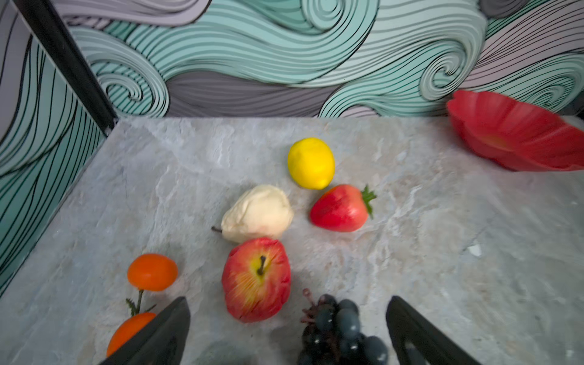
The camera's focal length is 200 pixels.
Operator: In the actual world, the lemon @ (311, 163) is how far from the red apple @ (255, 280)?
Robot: 16.5 cm
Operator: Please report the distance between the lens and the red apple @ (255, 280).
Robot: 17.2 cm
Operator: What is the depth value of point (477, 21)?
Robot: 38.6 cm
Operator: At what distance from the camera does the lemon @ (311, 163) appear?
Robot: 28.6 cm
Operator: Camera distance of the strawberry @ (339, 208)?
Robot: 25.3 cm
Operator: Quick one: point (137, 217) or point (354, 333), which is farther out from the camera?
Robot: point (137, 217)
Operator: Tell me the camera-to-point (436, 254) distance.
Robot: 26.8 cm
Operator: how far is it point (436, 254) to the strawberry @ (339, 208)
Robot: 14.4 cm
